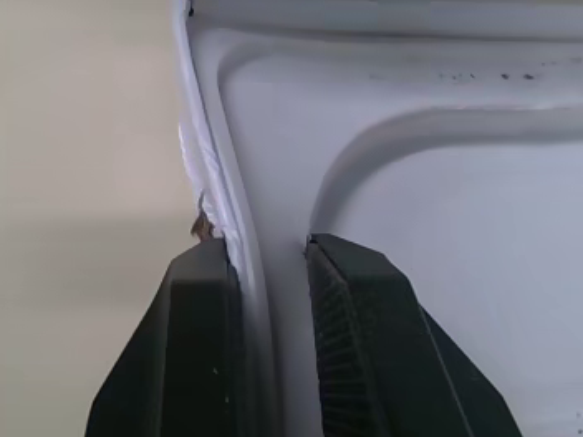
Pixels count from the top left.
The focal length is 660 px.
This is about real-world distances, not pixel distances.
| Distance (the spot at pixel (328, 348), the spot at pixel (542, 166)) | 67 mm. |
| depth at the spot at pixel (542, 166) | 125 mm. |
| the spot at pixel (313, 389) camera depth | 88 mm. |
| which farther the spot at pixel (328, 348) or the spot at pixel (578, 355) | The spot at pixel (578, 355). |
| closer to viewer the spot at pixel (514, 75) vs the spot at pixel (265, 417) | The spot at pixel (265, 417). |
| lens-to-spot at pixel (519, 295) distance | 111 mm. |
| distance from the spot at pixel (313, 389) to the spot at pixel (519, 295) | 43 mm. |
